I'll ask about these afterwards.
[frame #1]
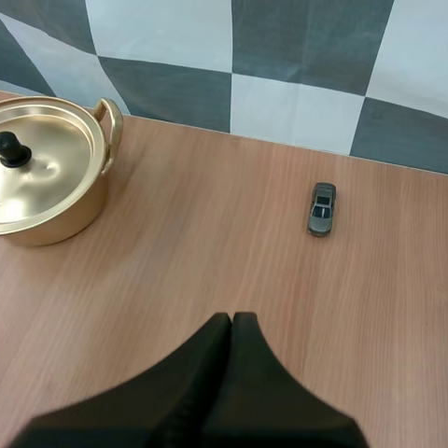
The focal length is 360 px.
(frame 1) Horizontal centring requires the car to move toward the left.
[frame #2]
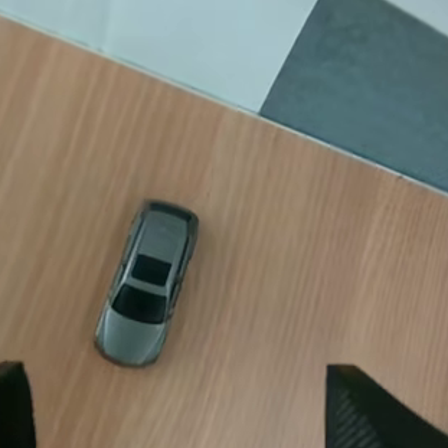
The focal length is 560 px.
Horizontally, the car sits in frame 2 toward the left.
